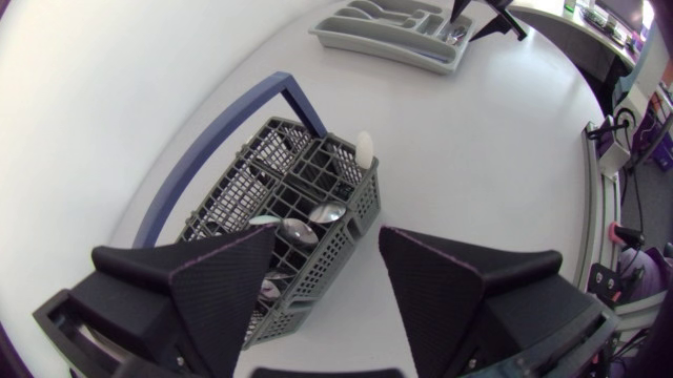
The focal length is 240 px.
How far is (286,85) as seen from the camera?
0.175 metres

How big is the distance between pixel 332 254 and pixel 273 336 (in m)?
0.112

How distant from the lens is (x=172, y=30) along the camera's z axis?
1.397 feet

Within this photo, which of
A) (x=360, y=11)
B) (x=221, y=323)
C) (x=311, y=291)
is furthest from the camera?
(x=360, y=11)

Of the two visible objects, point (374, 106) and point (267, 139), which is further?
point (374, 106)

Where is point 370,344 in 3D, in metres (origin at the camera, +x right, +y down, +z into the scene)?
(0.053, 0.209, 0.228)

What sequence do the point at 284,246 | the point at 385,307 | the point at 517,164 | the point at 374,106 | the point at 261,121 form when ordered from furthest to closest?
the point at 261,121 > the point at 374,106 > the point at 517,164 > the point at 385,307 > the point at 284,246

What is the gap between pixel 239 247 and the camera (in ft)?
0.230

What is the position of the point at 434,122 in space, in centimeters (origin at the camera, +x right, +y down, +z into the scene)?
(17.8, -8.1, 35.9)

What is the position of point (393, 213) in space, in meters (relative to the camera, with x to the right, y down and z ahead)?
(0.090, 0.057, 0.306)

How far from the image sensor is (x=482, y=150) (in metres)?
0.313

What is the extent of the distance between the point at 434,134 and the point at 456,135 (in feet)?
0.123

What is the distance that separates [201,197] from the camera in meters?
0.407

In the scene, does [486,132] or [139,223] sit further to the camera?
[139,223]

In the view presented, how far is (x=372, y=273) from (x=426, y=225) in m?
0.093

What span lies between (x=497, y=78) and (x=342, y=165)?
413 mm

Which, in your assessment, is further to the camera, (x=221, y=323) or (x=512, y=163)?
(x=512, y=163)

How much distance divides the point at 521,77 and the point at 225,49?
76.3cm

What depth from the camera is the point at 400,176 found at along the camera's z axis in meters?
0.330

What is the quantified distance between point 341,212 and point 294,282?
70 millimetres

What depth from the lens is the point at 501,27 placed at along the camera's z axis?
24.9cm

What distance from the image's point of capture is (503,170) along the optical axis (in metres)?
0.287

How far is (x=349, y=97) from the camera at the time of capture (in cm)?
43.4
